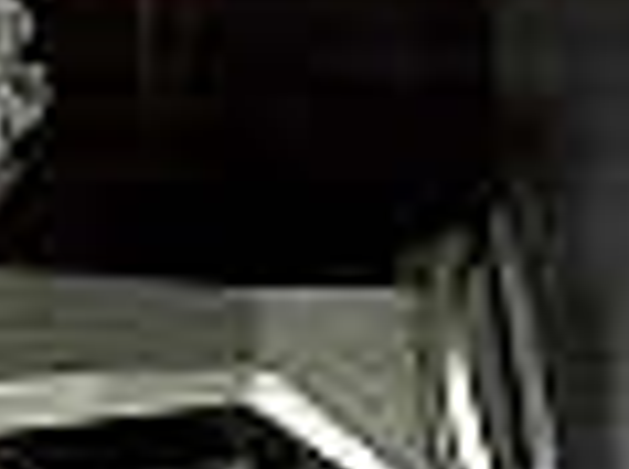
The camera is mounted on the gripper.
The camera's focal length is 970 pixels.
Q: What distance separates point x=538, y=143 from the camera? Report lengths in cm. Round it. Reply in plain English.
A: The distance from the camera to point x=538, y=143 is 40 cm.
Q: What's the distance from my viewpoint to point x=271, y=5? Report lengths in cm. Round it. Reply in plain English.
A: The depth of point x=271, y=5 is 49 cm.
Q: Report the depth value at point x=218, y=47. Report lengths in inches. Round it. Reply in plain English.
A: Point x=218, y=47 has a depth from the camera of 20 in.
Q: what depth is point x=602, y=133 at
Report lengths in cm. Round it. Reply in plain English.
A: The range from the camera to point x=602, y=133 is 39 cm.
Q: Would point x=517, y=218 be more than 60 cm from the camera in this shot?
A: No
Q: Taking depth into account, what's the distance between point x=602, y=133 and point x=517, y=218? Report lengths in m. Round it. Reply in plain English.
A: Measured in 3D, the distance from point x=602, y=133 to point x=517, y=218 is 0.05 m.
